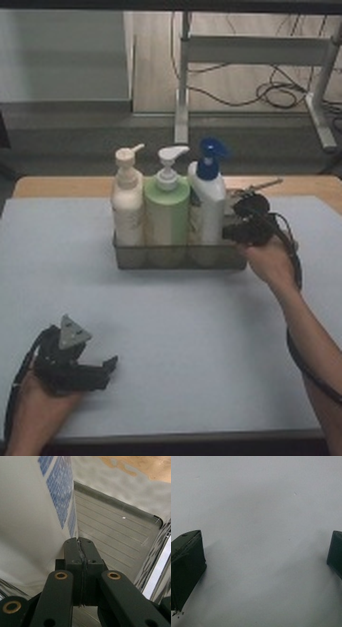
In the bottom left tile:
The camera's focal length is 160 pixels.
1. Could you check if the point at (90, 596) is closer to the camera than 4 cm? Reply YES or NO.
NO.
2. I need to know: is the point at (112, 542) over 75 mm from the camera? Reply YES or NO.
YES.
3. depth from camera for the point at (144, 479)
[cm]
15.9 cm.
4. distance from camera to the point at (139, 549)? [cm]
17.4 cm.
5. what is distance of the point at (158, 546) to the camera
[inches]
6.1 in.
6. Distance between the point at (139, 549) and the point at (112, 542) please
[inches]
1.2 in.
